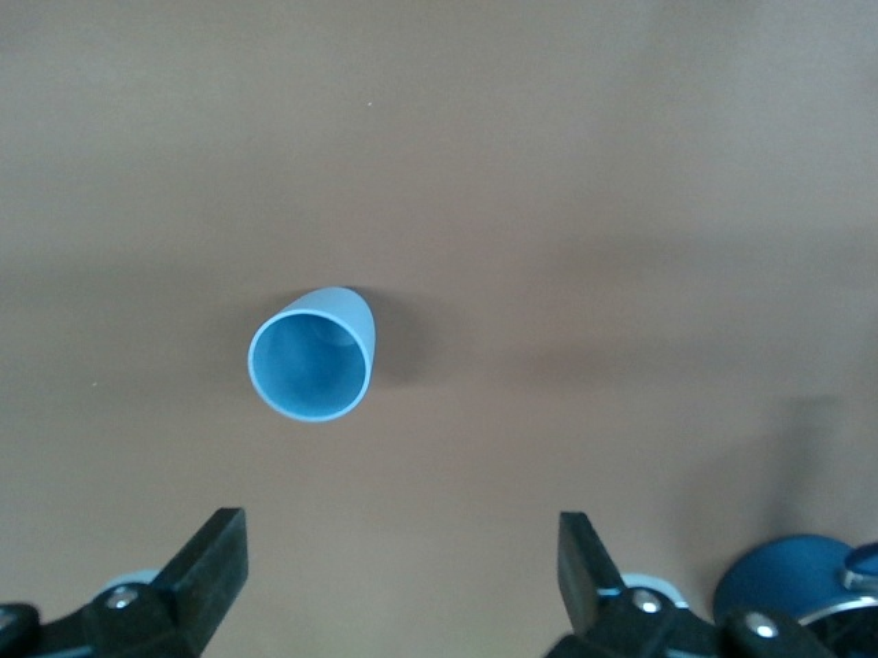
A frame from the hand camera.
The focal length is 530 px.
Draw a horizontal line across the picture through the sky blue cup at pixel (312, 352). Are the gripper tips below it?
yes
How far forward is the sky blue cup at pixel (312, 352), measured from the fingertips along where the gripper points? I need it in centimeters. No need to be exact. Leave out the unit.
26
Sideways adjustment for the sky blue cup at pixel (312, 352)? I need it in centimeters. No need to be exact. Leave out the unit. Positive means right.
-9
